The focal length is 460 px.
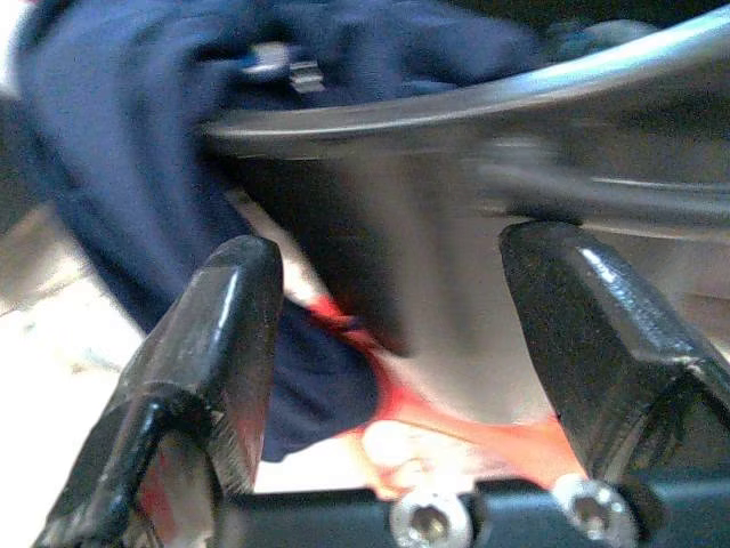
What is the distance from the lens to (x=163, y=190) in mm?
135

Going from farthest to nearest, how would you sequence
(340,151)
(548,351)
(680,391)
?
(340,151)
(548,351)
(680,391)

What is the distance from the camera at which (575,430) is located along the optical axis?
0.241 feet

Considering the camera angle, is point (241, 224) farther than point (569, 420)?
Yes

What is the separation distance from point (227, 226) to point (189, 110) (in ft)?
0.121

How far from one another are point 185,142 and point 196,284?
74 mm

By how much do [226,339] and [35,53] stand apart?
0.575 ft

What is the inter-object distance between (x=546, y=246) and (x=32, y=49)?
20.0 centimetres

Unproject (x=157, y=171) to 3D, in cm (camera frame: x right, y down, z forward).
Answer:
(-6.0, -2.8, 13.4)

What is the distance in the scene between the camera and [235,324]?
0.065 metres

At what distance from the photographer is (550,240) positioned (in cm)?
7.9

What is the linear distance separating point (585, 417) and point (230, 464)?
5.3cm

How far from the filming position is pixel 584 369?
0.068m

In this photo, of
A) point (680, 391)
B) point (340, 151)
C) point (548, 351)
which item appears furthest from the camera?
point (340, 151)

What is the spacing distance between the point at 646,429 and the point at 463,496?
2.6 cm

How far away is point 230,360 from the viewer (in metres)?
0.061

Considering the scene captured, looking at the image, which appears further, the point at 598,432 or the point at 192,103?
the point at 192,103

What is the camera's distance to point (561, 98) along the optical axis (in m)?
0.087

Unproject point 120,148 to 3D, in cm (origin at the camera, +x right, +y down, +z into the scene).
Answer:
(-7.3, -3.5, 13.6)

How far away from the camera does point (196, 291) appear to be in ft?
0.226

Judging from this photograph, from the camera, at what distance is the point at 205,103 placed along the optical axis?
13.1 cm

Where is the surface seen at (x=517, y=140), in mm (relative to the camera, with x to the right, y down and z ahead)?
(30, -25, 90)

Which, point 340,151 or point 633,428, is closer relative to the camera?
point 633,428
